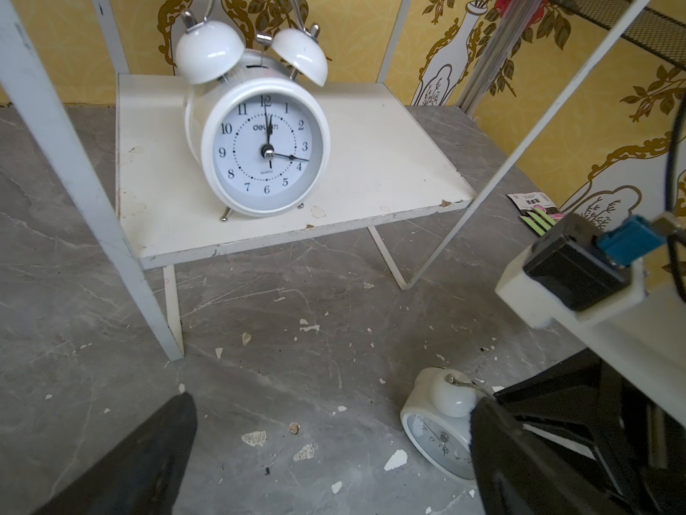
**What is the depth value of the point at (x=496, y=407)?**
roughly 8.9 cm

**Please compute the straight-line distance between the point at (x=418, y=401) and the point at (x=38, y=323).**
roughly 36.3 cm

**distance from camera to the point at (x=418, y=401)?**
roughly 25.3 cm

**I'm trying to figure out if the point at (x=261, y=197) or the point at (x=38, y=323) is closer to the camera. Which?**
the point at (x=261, y=197)

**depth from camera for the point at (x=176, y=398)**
roughly 8.6 cm

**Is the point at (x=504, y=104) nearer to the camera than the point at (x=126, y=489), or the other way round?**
the point at (x=126, y=489)

